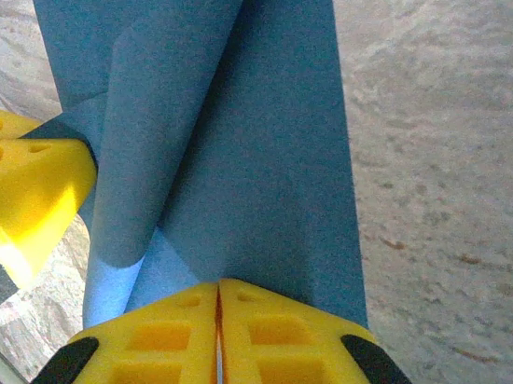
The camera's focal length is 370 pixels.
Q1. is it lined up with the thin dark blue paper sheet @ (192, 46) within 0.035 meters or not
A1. no

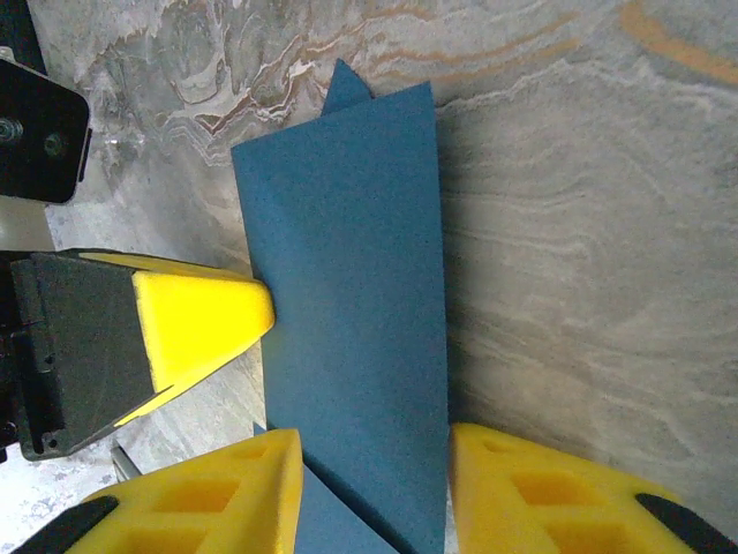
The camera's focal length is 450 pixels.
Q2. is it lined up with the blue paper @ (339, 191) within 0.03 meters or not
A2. no

